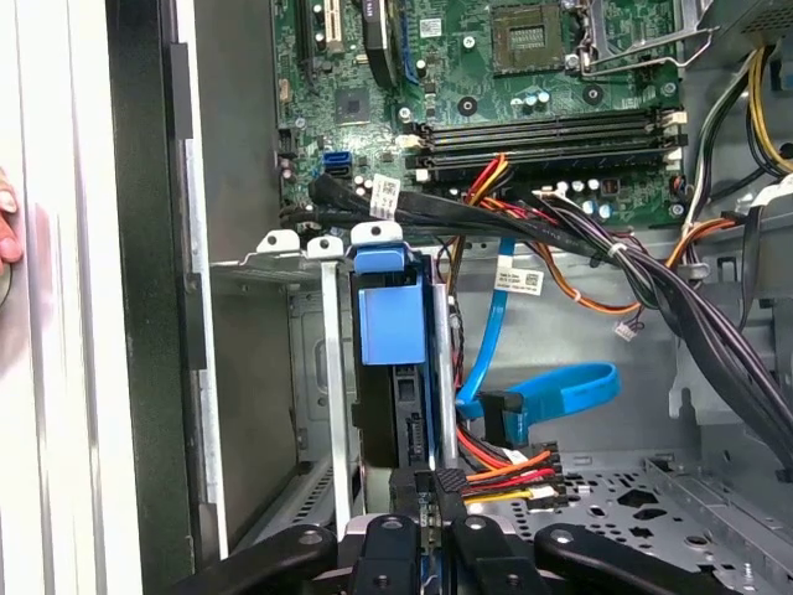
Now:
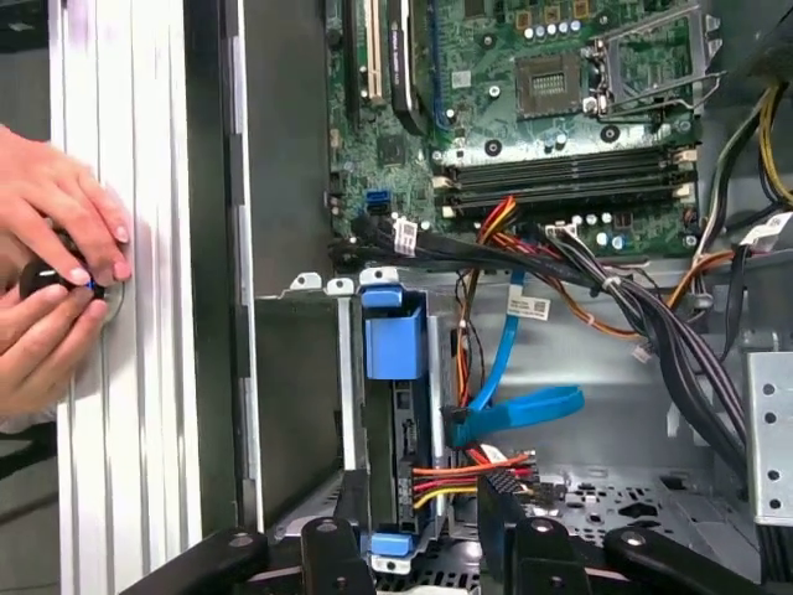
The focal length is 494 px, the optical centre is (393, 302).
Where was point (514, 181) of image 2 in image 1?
[494, 143]
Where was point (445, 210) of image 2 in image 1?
[419, 172]
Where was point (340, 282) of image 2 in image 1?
[325, 241]
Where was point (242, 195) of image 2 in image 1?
[189, 123]
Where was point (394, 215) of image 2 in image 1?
[358, 179]
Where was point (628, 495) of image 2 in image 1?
[620, 482]
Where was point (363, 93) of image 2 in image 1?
[318, 37]
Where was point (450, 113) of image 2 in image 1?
[421, 64]
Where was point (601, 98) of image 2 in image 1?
[584, 55]
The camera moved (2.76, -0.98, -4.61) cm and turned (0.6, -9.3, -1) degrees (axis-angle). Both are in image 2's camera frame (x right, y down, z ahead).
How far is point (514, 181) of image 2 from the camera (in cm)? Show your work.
Same point in image 1: (494, 143)
Lens distortion: small
Without the rotation = (494, 143) rotated by (-0.6, 9.3, 1) degrees = (584, 144)
Shift in x = 584 − 514 = 70 px
Pixels from centre = 584 − 393 = 191 px
Depth = (focal length × move right − pixels from centre × move ahead) / shift = (494 × 2.76 − 191 × (-4.61)) / 70 = (1363.44 − (-880.51)) / 70 = 2243.95 / 70 = 32.1 cm
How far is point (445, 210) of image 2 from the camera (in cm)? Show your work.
Same point in image 1: (419, 172)
Lens distortion: small
Without the rotation = (419, 172) rotated by (-0.6, 9.3, 1) degrees = (503, 176)
Shift in x = 503 − 445 = 58 px
Pixels from centre = 503 − 393 = 110 px
Depth = (focal length × move right − pixels from centre × move ahead) / shift = (494 × 2.76 − 110 × (-4.61)) / 58 = (1363.44 − (-507.1)) / 58 = 1870.54 / 58 = 32.3 cm
